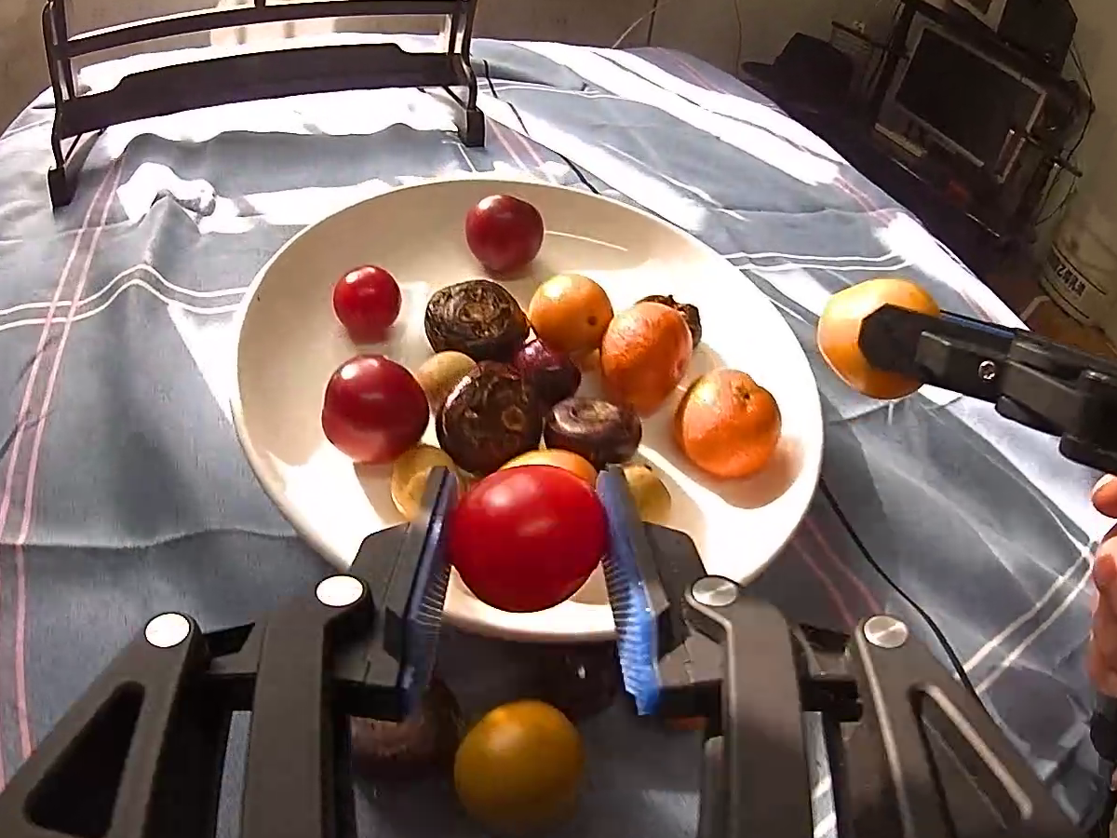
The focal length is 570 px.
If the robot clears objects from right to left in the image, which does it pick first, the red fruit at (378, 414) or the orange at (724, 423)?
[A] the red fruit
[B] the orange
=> B
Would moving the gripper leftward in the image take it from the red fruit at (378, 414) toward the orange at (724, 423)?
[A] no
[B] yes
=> A
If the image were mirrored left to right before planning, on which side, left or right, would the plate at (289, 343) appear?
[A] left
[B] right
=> B
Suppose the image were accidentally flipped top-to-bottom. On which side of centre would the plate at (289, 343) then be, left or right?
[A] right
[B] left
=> B
